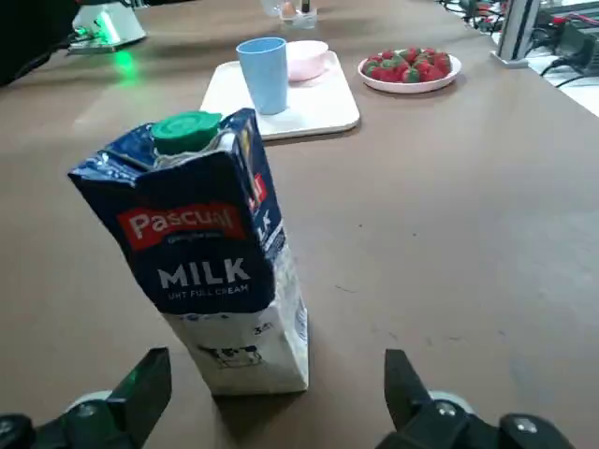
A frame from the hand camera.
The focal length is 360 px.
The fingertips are twelve centimetres off the table.
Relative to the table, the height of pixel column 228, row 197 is eighteen centimetres.
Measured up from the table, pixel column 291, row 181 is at zero centimetres.
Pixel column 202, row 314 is eleven centimetres above the table.
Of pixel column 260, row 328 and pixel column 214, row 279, pixel column 214, row 279 is higher.
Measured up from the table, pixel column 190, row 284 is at thirteen centimetres.
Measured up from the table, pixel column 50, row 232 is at zero centimetres.
